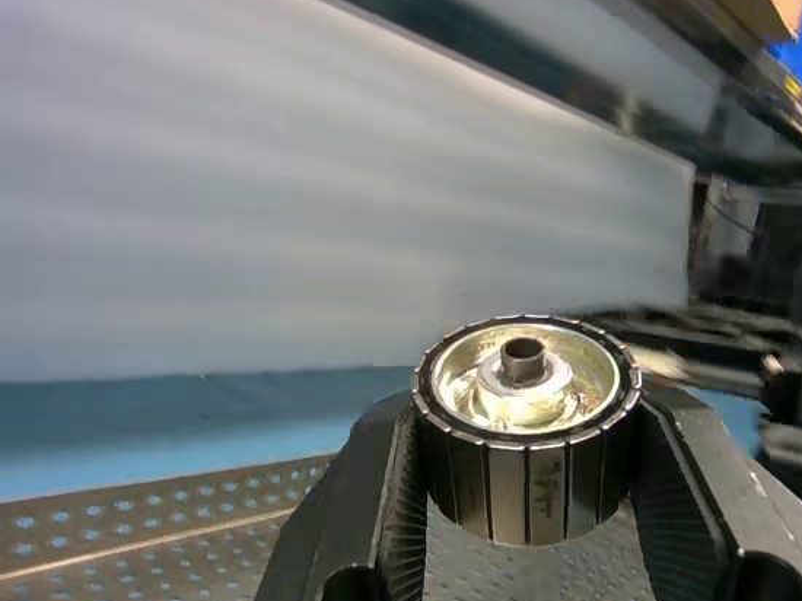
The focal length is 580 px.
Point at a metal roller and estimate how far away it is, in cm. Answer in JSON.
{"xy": [527, 398], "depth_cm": 8.5}
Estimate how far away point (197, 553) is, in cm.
34.7
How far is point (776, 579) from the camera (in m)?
0.060
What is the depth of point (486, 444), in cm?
7.9
